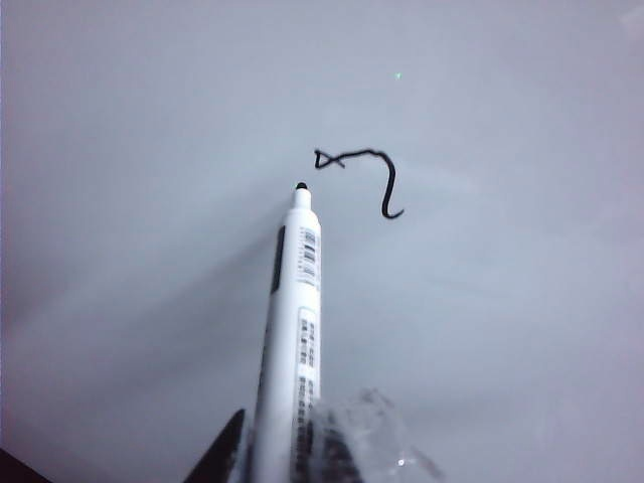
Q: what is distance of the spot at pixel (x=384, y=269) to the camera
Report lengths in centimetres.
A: 20.1 centimetres, roughly.
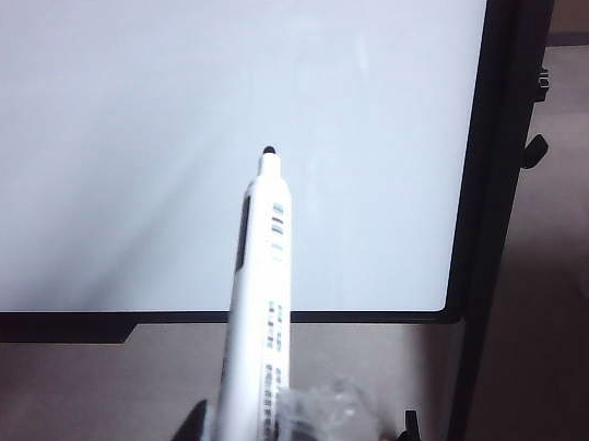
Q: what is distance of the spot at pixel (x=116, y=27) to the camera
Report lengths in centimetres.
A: 34.4 centimetres, roughly.
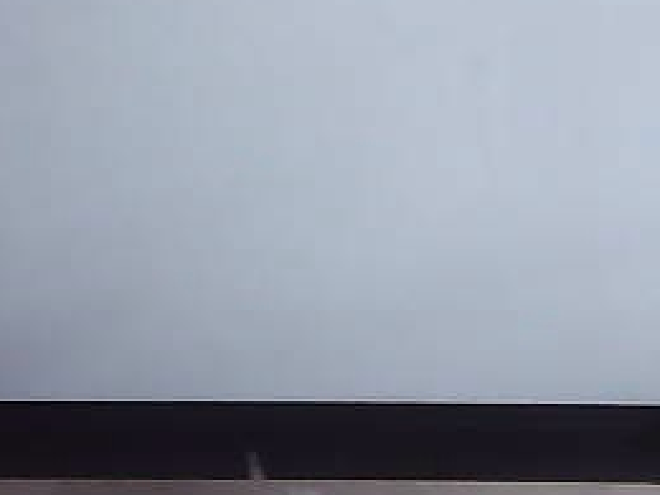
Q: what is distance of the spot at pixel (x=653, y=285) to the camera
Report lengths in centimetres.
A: 43.8 centimetres, roughly.
